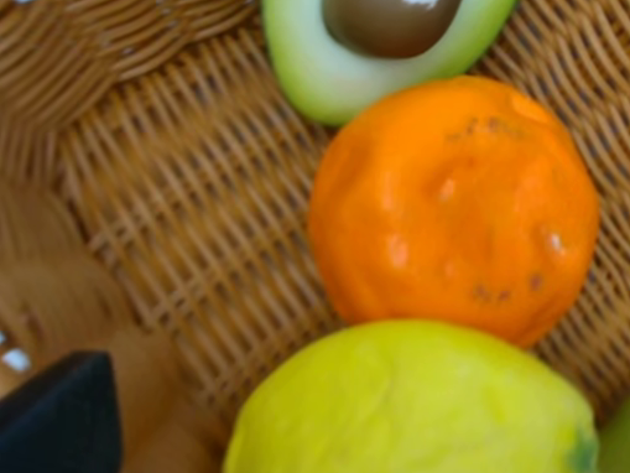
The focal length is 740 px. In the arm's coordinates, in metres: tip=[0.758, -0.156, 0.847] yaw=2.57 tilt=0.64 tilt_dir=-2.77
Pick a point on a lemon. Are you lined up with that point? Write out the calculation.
Lemon: at (412, 409)
Spot straight below the gripper: (323, 359)
Error right in the image ≈ 0.013 m
Error up in the image ≈ -0.009 m
Image right, in the arm's axes = (cos(yaw), sin(yaw)) = (cos(2.57), sin(2.57)) = (-0.841, 0.541)
Image up, in the arm's axes = (-sin(yaw), cos(yaw)) = (-0.541, -0.841)
Move = error right × image right + error up × image up = 0.013 × (-0.841, 0.541) + (-0.009) × (-0.541, -0.841) = (-0.006, 0.015) m
Target = tip + move = (0.758, -0.156) + (-0.006, 0.015) = (0.752, -0.141) m
Distance to move = √((-0.006)² + 0.015²) = 0.016 m
Lined up (within 0.02 m)? 0.016 < 0.02, so yes
